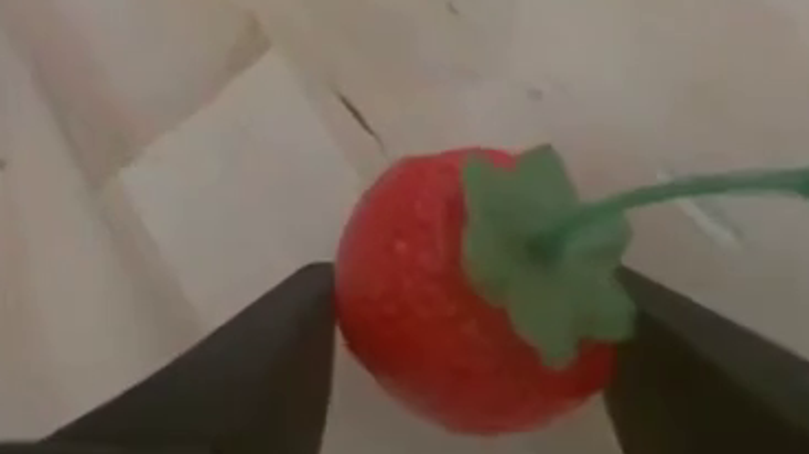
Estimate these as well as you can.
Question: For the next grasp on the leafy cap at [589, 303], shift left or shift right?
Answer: right

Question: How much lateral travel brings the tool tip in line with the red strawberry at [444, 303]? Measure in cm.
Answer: 0.6 to the left

